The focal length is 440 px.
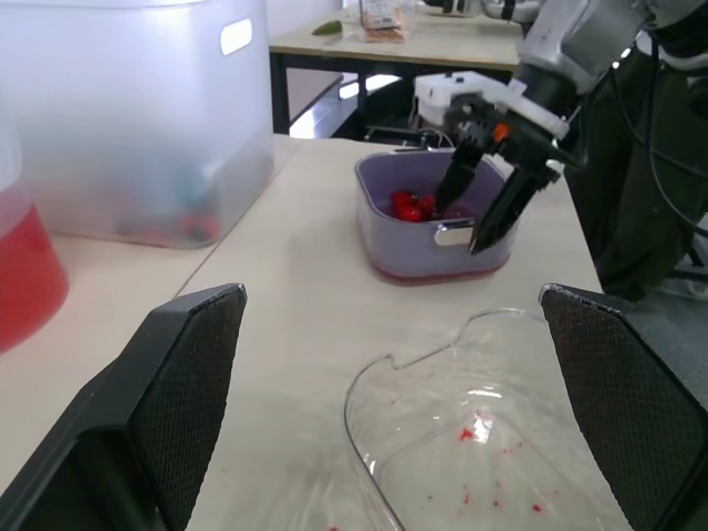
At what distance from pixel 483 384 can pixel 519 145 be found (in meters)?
0.176

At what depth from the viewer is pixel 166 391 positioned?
6.3 centimetres

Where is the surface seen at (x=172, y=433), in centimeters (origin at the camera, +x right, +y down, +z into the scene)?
(-2.7, 2.5, 6.4)

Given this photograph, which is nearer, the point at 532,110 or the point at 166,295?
the point at 532,110

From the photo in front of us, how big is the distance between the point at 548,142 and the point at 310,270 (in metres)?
0.242

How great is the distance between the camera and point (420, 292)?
1.345ft

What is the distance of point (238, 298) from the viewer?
0.094 meters

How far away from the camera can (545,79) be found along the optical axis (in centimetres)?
30.7

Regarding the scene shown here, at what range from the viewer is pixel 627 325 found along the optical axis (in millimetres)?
71

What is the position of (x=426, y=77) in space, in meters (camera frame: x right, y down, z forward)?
(0.051, -0.133, 0.305)

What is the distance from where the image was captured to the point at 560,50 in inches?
11.64

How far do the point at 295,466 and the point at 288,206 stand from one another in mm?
331

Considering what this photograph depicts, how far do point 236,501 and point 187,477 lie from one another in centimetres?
22.2

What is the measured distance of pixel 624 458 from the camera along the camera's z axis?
0.070 metres

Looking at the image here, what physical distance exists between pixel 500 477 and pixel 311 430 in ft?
0.409

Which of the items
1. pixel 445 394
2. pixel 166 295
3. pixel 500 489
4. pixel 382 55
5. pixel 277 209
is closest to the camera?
pixel 500 489

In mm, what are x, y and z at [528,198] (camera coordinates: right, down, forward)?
(134, -53, 334)

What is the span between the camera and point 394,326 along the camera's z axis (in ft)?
1.228

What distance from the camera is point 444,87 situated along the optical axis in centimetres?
29.0

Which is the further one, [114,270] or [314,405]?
[114,270]

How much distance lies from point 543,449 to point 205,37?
419 mm

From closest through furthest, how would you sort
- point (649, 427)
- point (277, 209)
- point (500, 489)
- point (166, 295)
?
point (649, 427) → point (500, 489) → point (166, 295) → point (277, 209)

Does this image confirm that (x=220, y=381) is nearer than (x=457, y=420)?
Yes
